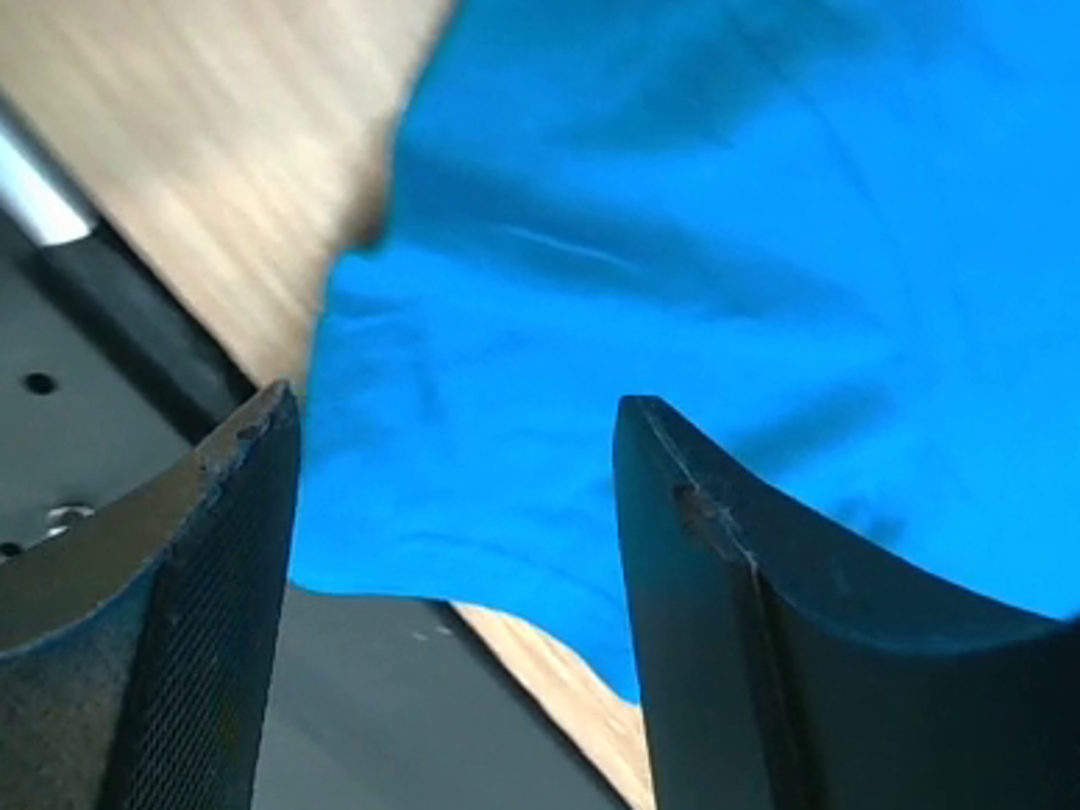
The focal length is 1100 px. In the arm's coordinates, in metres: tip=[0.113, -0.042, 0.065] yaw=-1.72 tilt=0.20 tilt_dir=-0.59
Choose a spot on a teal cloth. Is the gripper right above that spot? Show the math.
Teal cloth: at (903, 118)
Where the gripper would land: (437, 186)
Error right in the image ≈ 0.081 m
Error up in the image ≈ 0.010 m
Image right, in the arm's axes = (cos(yaw), sin(yaw)) = (cos(-1.72), sin(-1.72)) = (-0.149, -0.989)
Image up, in the arm's axes = (-sin(yaw), cos(yaw)) = (0.989, -0.149)
Move = error right × image right + error up × image up = 0.081 × (-0.149, -0.989) + 0.010 × (0.989, -0.149) = (-0.002, -0.082) m
Target = tip + move = (0.113, -0.042) + (-0.002, -0.082) = (0.111, -0.124) m
Distance to move = √((-0.002)² + (-0.082)²) = 0.082 m
Lined up (within 0.02 m)? 0.082 ≥ 0.02, so no
